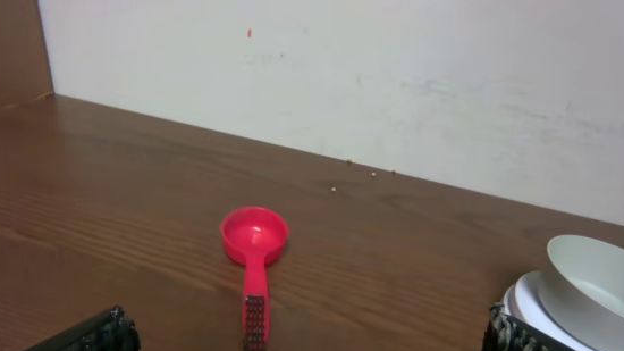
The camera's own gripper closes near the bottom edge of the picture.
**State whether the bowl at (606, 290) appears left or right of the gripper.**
Right

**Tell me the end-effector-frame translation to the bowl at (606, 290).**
Right 28.2 centimeters, down 15.5 centimeters, forward 20.8 centimeters

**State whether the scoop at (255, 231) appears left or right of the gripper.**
Left

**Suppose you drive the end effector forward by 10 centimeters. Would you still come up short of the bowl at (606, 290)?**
Yes

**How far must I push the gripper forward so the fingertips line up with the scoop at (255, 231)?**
About 26.0 centimeters

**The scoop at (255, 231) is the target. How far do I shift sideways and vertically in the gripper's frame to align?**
Left 5.9 centimeters, down 12.1 centimeters

